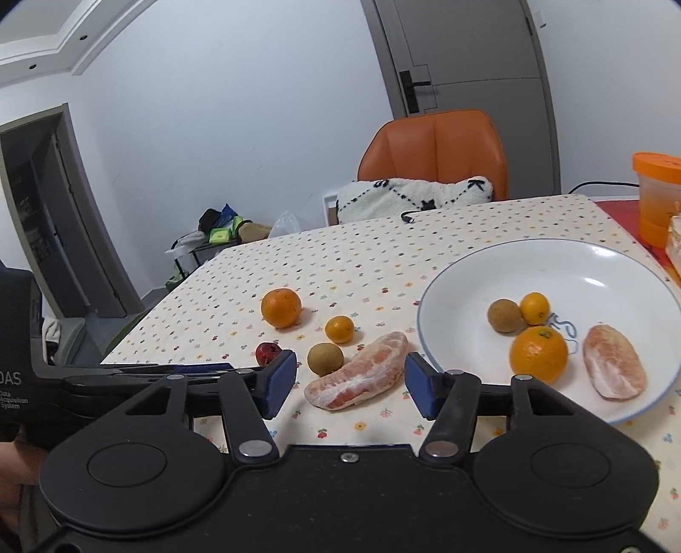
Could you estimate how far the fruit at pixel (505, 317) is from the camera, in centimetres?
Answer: 21.3 centimetres
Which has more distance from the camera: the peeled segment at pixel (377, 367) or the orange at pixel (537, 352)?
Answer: the peeled segment
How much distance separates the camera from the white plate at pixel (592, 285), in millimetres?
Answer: 217 millimetres
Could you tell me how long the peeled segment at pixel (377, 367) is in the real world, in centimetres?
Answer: 7.7 centimetres
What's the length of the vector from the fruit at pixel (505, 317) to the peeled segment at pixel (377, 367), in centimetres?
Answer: 10.0 centimetres
